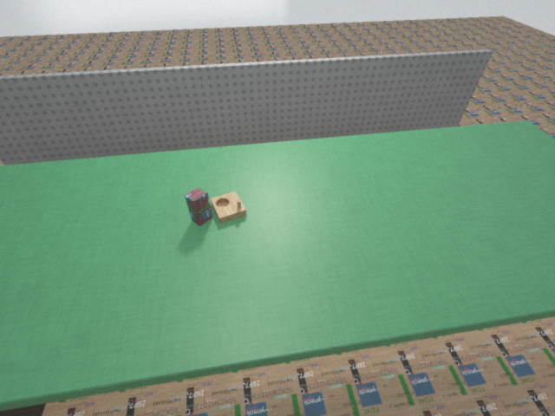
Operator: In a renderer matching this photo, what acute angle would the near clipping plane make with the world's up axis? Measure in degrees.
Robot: 45
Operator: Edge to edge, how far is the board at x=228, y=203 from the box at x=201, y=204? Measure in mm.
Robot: 8
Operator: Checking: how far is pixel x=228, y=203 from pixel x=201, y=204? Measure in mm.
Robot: 80
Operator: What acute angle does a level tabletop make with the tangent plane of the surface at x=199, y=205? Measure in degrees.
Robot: 89
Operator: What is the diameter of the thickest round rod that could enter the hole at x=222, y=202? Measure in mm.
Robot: 29
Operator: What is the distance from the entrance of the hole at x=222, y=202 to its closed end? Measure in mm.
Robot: 13
